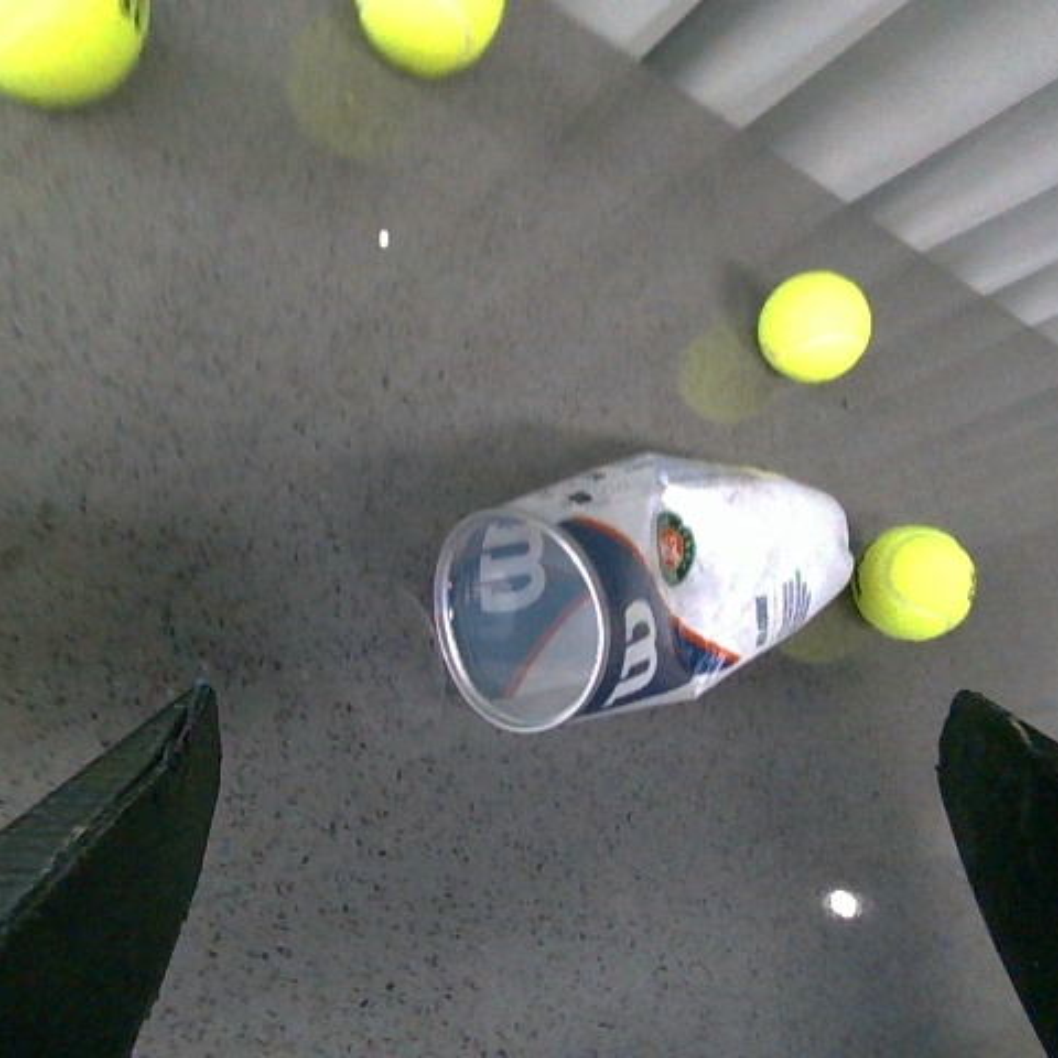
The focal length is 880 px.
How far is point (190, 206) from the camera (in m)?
0.31
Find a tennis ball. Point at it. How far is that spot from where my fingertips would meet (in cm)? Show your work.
Where the fingertips would meet: pixel (567, 727), depth: about 10.2 cm
Tennis ball: pixel (816, 320), depth: about 51.6 cm
Ahead = object depth - fingertip depth = 51.6 - 10.2 = 41.4 cm
Right of the fingertips: about 18.3 cm
Down from the fingertips: about -15.2 cm
Total distance = sqrt(ahead^2 + right^2 + down^2) = sqrt(41.4^2 + 18.3^2 + (-15.2)^2) = 47.7 cm
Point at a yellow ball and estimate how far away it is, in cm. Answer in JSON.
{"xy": [47, 54], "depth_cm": 25.7}
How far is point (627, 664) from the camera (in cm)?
29.3
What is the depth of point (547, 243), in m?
0.45
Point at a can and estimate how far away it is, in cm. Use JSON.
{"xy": [607, 594], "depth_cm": 28.6}
